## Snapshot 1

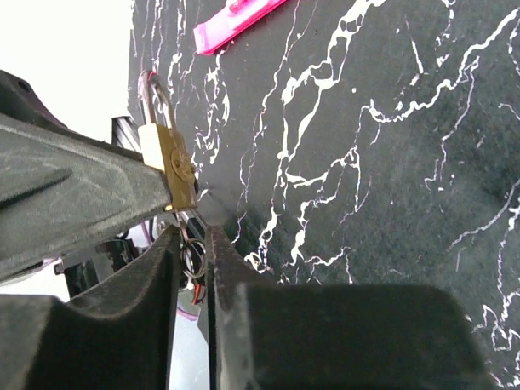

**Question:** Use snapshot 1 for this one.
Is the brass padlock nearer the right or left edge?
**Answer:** left

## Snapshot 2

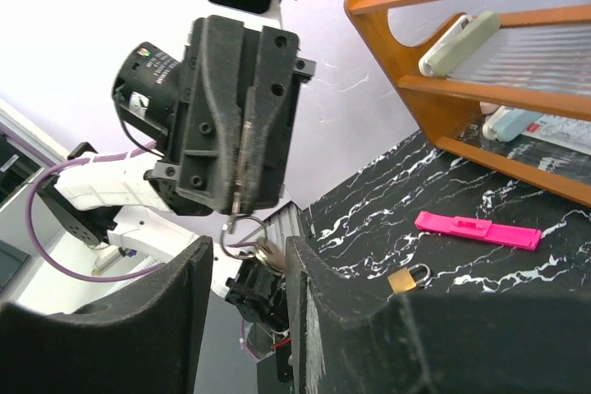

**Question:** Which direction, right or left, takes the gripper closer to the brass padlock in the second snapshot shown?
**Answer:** right

